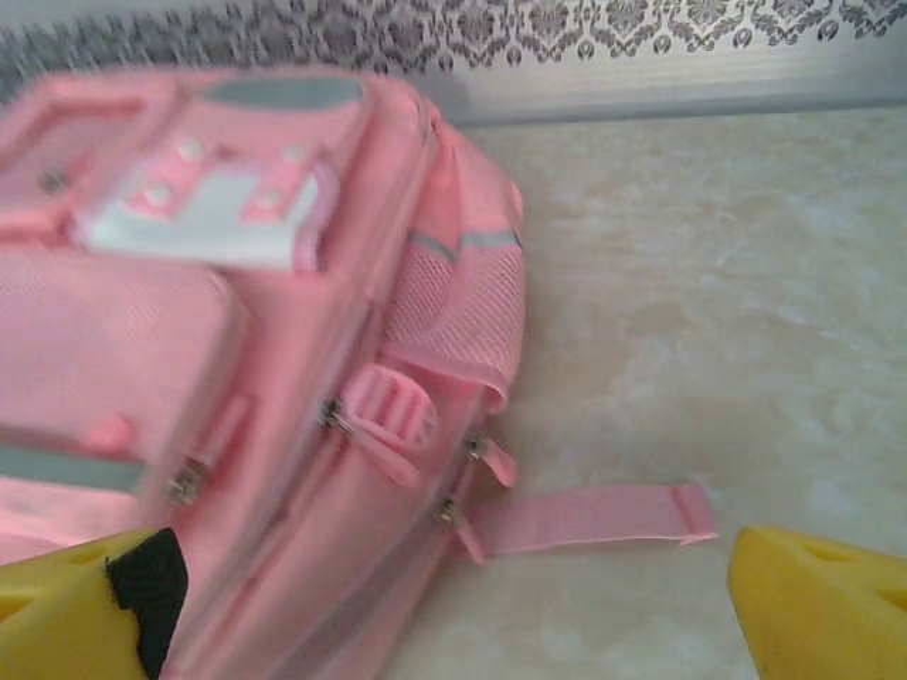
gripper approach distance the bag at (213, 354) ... 10.9 cm.
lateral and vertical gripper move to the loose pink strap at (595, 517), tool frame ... 6.5 cm right; 10.8 cm down.
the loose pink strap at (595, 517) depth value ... 25.3 cm.
